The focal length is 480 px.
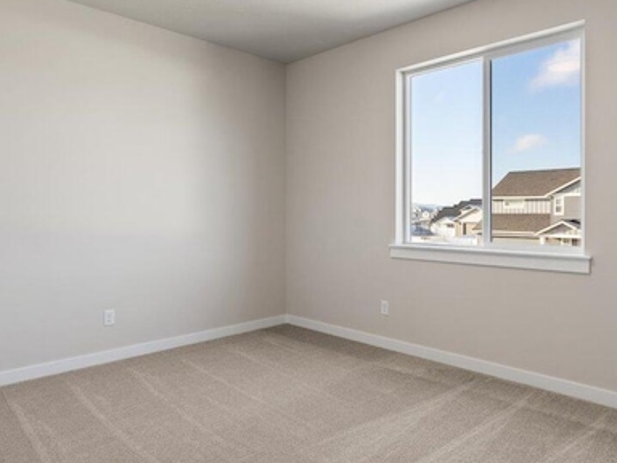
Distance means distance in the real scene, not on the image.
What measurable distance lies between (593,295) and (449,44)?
207 cm

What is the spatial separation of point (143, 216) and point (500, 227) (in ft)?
9.31

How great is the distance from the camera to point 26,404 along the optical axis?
3.04 metres

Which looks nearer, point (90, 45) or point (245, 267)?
point (90, 45)

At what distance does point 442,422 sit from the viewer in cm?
259

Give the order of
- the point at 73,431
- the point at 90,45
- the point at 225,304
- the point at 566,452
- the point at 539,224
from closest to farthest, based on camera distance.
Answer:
the point at 566,452 < the point at 73,431 < the point at 539,224 < the point at 90,45 < the point at 225,304

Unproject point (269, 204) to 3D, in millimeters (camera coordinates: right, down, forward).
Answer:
(-385, -276, 4921)

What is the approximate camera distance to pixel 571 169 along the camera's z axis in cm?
296

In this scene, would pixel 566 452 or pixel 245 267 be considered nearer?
pixel 566 452

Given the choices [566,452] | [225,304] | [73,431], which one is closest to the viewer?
[566,452]

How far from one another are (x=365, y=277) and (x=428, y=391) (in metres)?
1.37

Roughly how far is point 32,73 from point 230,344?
2.56m

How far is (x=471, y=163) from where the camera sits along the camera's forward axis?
3538 mm

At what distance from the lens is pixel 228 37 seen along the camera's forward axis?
426 centimetres

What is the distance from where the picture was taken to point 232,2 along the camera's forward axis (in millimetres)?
3513

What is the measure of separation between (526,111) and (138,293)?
10.9ft

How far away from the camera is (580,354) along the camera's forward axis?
283cm

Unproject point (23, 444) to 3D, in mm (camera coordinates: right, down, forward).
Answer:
(-1392, 1047, 2515)

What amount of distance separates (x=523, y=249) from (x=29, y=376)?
3.51 meters

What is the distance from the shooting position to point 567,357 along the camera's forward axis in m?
2.89

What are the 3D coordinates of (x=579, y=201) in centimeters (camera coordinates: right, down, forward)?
(174, -19, 289)

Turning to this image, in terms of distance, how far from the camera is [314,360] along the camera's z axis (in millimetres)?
3762
